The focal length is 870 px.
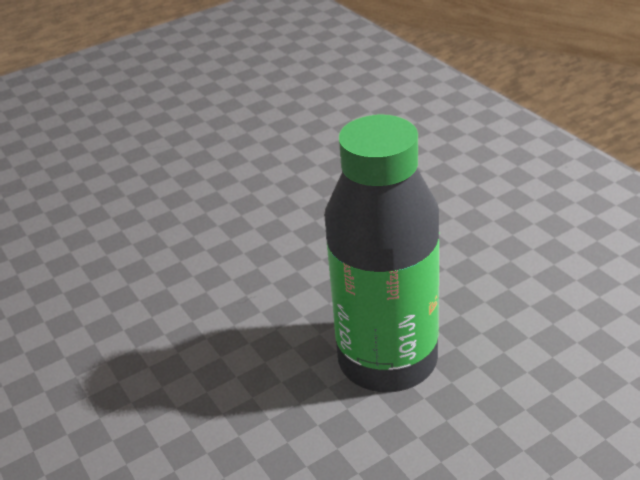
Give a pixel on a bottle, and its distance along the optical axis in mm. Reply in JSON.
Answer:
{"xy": [383, 257], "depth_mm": 338}

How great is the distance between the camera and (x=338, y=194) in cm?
34.2

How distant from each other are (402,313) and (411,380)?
0.140 feet

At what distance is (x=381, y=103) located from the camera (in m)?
0.584

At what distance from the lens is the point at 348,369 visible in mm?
391

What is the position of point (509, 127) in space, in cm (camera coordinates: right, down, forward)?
(12.0, -7.1, 54.8)

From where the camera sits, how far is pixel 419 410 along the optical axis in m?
0.378

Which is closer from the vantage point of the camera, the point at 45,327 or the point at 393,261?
the point at 393,261

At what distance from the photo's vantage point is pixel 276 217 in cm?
49.4

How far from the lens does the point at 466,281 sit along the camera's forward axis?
1.444 ft

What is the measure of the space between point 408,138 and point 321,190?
0.188 metres

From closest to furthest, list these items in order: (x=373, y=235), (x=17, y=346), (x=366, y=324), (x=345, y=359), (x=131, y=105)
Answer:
(x=373, y=235) < (x=366, y=324) < (x=345, y=359) < (x=17, y=346) < (x=131, y=105)

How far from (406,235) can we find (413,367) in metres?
0.074

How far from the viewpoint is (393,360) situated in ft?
1.228

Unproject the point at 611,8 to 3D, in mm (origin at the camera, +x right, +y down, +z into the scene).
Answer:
(798, -634, 2379)

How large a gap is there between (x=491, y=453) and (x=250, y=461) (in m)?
0.100

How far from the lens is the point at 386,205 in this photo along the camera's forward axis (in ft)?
1.085

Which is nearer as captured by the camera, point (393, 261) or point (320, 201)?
point (393, 261)
